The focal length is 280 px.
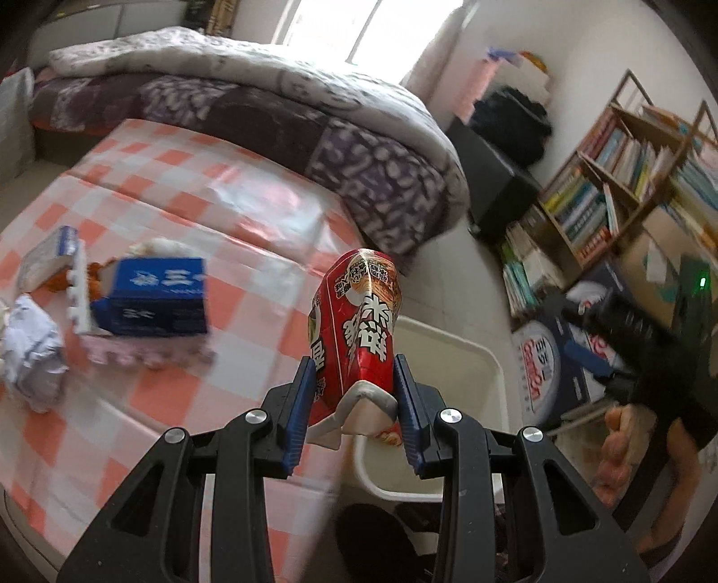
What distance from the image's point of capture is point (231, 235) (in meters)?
0.329

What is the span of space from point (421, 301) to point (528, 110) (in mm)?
1542

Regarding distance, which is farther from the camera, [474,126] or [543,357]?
[474,126]

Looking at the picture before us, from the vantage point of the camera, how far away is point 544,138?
4.095 ft

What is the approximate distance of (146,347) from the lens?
0.202 meters

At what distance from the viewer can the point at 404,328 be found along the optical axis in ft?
1.179

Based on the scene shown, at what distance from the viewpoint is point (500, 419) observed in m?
0.324

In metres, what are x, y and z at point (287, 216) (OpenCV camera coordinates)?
(-0.098, -0.121, 0.392)

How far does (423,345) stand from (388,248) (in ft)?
0.789

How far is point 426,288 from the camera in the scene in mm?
852

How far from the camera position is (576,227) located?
76.4 cm

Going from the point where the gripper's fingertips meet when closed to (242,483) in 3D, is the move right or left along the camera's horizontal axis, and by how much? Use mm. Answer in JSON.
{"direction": "left", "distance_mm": 25}

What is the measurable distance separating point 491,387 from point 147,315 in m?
0.450

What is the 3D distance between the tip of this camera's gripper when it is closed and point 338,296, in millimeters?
36

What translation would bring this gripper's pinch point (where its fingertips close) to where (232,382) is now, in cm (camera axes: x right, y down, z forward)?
(-11.2, 4.4, 10.0)

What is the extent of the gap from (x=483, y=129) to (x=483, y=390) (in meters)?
1.593

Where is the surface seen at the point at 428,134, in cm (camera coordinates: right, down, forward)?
(16.6, -36.2, 52.3)

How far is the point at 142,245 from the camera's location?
0.779 ft

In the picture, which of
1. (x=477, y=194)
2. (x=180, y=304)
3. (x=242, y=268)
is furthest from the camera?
(x=477, y=194)

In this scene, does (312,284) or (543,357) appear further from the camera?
(543,357)

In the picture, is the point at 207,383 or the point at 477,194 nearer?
the point at 207,383

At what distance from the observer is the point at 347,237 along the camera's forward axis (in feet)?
1.440

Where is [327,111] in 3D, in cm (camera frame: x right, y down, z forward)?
(-5.5, -39.9, 49.7)

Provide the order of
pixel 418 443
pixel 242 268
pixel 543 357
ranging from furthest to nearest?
1. pixel 543 357
2. pixel 242 268
3. pixel 418 443

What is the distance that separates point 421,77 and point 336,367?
2.446 metres

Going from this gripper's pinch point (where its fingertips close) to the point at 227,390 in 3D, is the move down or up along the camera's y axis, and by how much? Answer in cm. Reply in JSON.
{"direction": "down", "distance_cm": 5.0}

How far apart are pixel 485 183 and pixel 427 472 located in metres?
1.418
